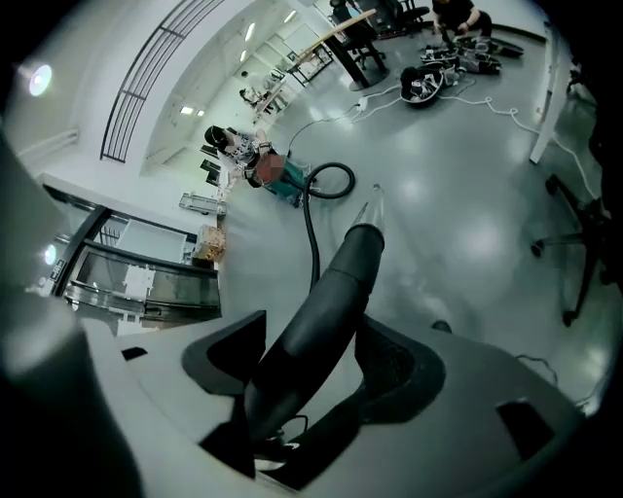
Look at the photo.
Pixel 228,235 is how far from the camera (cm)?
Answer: It's about 276.5 centimeters away.
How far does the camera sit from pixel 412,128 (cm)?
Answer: Maybe 77.5 centimeters.
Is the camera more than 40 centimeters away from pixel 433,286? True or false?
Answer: True
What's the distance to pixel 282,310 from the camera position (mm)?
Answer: Somewhere near 1233 millimeters.
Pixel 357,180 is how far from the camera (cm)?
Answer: Maybe 102.6 centimeters.
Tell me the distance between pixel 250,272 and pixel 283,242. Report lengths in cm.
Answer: I'd say 68.2 centimeters.
